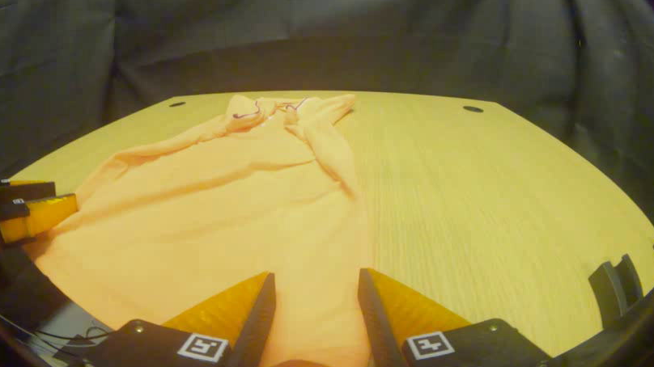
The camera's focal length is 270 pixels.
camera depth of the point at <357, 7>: 57.3cm
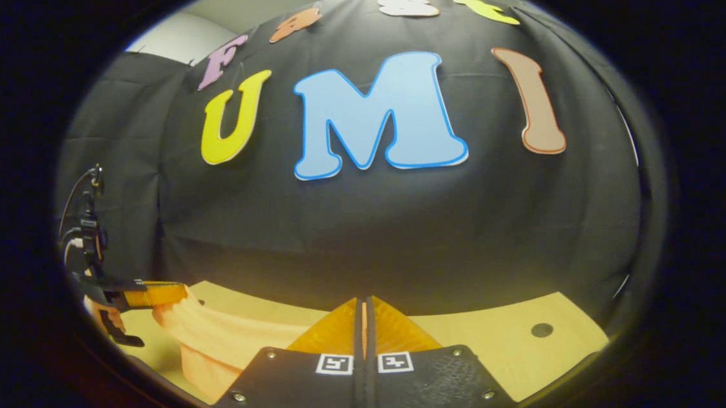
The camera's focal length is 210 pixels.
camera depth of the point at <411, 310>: 39.4cm
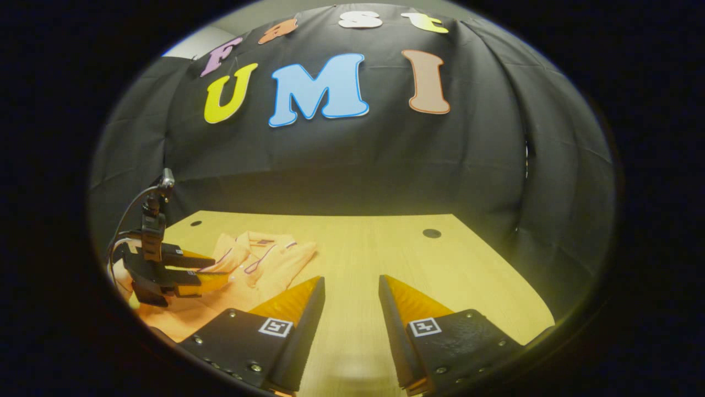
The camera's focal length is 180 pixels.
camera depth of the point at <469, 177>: 51.6cm
